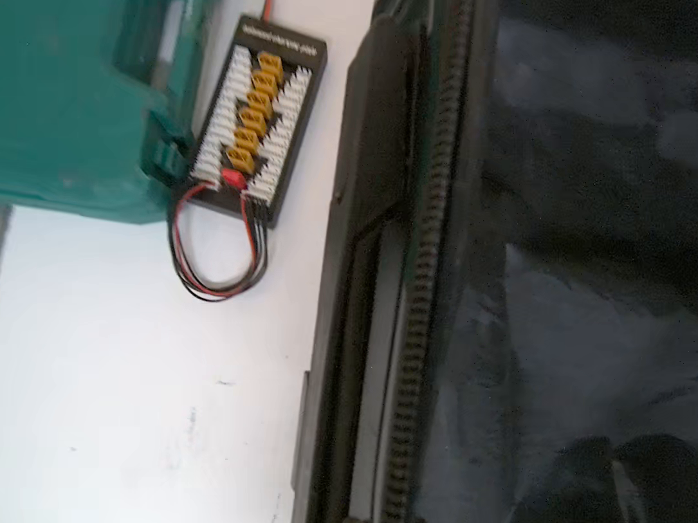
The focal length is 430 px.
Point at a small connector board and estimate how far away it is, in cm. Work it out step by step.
Position in the image: (273, 65)
Endpoints: (226, 210), (287, 29)
Size in the image = sqrt((287 - 226)^2 + (210 - 29)^2) = 191 px
True size ≈ 13.6 cm
Depth = focal length * true size / size in the image = 430 * 13.6 / 191 = 30.6 cm
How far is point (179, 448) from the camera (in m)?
0.293
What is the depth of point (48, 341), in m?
0.295
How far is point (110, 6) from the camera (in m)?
0.273
